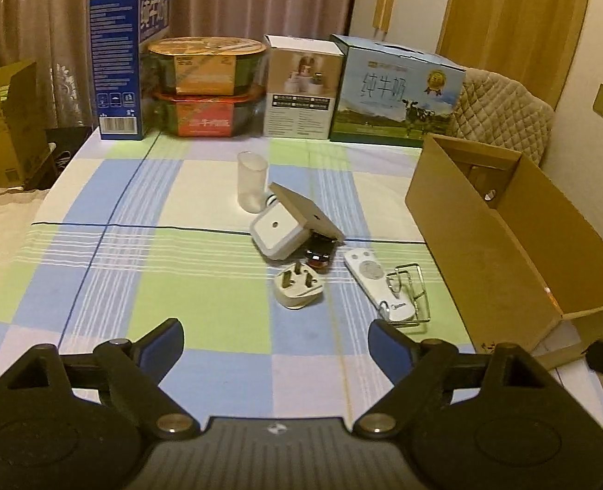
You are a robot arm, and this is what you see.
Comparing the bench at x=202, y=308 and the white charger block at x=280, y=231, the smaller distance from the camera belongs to the bench.
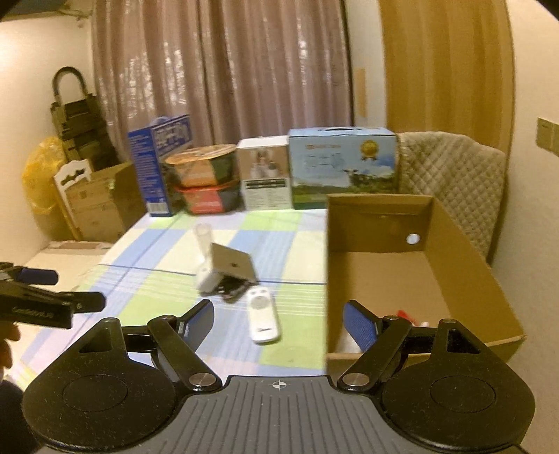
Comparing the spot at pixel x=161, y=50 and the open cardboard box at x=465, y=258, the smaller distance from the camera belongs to the open cardboard box at x=465, y=258.
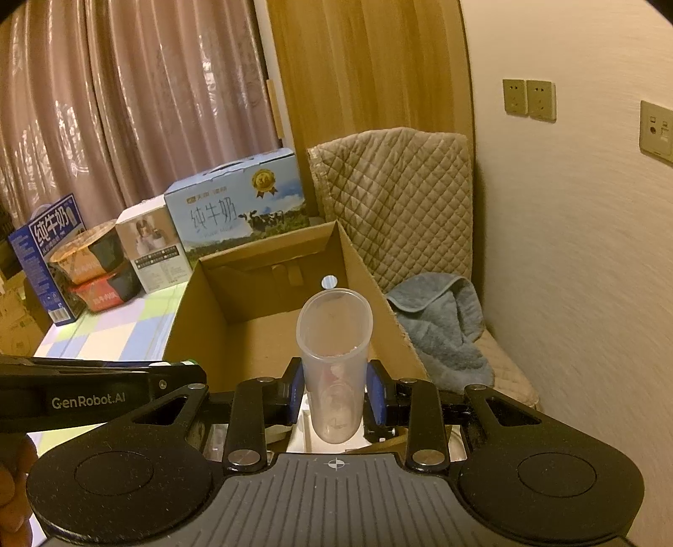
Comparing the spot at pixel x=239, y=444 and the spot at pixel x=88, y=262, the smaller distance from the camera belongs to the spot at pixel x=239, y=444.
